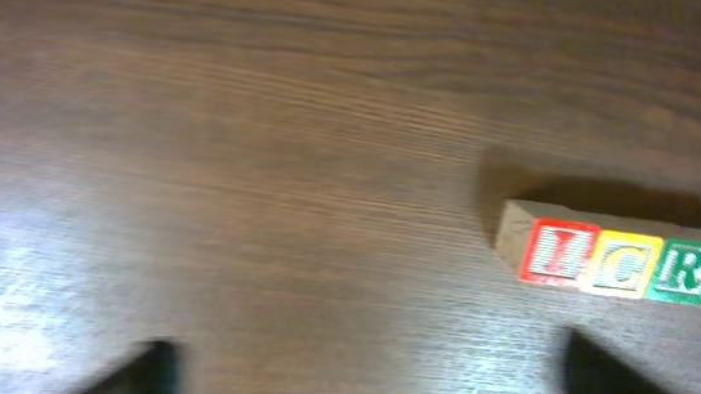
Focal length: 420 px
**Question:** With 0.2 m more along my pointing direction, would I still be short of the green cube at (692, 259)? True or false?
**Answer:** False

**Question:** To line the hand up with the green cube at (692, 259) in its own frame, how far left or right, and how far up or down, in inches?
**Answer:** 6.0 in to the right, then 1.1 in down

